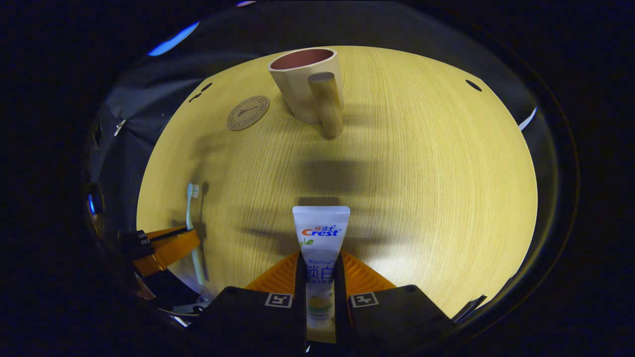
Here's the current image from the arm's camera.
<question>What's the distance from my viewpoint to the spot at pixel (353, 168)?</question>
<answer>6.5 inches.</answer>
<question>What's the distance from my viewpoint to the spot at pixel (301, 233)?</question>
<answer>4.4 inches.</answer>
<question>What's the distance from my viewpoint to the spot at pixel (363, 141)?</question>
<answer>6.8 inches.</answer>
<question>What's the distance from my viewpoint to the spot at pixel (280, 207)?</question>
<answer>6.7 inches.</answer>
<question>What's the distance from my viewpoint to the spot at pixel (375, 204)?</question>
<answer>5.9 inches.</answer>
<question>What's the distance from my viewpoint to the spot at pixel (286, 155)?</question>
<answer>7.4 inches.</answer>
